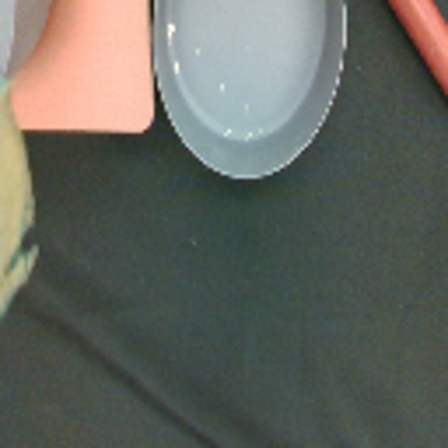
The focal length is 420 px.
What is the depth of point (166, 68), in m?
0.297
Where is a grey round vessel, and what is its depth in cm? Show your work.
Location: (246, 78)
Edge pixels: (159, 89), (334, 89)
Size in pixels = 334 - 159 = 175 px
Actual size ≈ 12.1 cm
Depth = focal length × actual size / size in pixels = 420 × 12.1 / 175 = 29.0 cm
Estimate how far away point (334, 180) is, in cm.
32.9
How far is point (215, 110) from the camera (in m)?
0.318
